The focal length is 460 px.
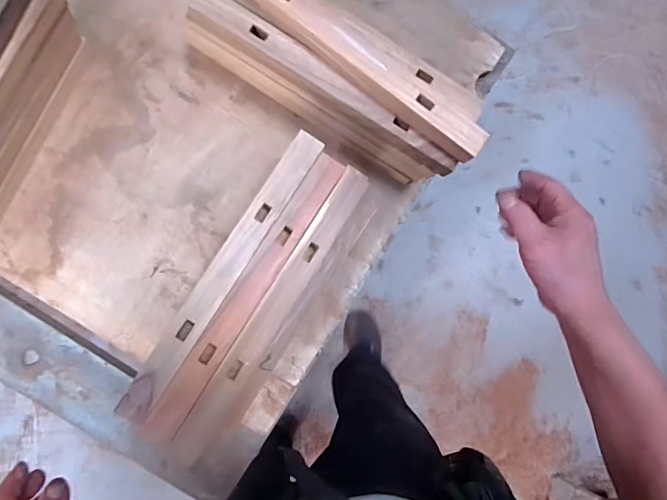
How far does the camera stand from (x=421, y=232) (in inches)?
54.04

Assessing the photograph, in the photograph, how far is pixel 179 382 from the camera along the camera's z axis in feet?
1.42

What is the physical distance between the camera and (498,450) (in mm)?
1341

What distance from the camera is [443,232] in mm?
1384

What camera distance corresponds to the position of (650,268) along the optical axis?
1.45 metres

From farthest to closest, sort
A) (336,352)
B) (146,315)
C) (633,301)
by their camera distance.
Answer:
(633,301)
(336,352)
(146,315)

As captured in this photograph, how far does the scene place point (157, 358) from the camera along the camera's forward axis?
1.419ft

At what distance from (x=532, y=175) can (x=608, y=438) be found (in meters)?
0.24

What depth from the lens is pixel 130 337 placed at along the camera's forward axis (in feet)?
1.78

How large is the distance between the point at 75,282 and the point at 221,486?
11.66 inches

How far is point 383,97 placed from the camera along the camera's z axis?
19.17 inches

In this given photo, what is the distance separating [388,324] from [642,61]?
3.898 ft

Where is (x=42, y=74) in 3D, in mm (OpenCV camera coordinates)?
(-306, -184, 479)

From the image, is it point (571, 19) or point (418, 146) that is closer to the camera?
point (418, 146)

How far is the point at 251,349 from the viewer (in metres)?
0.45

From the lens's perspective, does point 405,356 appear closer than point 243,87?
No

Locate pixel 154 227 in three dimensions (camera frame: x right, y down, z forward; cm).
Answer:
(-21.8, -2.7, 55.6)

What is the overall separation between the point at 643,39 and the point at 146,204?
1.65m

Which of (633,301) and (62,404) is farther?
(633,301)

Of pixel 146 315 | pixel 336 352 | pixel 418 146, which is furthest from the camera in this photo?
pixel 336 352

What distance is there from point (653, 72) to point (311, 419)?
153.2 cm

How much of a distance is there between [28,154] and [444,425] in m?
1.22

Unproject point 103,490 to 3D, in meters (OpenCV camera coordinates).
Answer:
(-0.599, 0.626, 1.186)
